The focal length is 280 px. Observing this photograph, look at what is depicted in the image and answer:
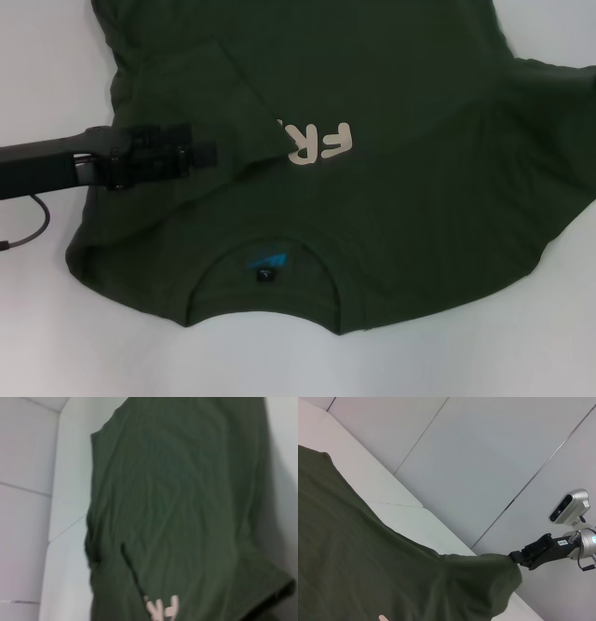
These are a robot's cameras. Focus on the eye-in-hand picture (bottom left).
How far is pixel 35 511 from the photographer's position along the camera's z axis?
42.08 inches

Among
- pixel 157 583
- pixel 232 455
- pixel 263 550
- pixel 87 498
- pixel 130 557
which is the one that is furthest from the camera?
pixel 87 498

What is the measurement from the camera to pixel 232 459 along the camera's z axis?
371 mm

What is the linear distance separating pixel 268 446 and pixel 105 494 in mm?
430

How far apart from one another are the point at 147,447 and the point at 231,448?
0.231 m

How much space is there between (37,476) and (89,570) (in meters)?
0.597

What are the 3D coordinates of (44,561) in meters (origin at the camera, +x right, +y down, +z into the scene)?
(-0.390, 0.185, 1.034)

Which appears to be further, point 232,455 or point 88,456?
point 88,456

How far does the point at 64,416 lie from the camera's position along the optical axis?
3.876 feet

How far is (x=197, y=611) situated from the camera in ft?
1.196

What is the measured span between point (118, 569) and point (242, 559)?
29.9cm

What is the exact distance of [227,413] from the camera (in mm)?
409

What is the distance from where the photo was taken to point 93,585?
601 mm

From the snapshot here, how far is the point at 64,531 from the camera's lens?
0.887m

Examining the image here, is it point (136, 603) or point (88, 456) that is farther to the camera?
point (88, 456)

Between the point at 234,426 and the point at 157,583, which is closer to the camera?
the point at 234,426

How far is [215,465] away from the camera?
40.2 centimetres

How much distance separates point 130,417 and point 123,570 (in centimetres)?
35.9

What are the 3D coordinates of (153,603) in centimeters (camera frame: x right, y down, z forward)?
(0.3, 14.8, 45.1)

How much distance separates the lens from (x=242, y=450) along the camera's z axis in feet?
1.197

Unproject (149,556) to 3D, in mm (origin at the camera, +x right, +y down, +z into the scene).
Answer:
(-4, 80, 486)

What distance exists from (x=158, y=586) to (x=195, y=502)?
0.147 m

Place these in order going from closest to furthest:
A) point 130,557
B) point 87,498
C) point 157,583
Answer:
point 157,583 → point 130,557 → point 87,498
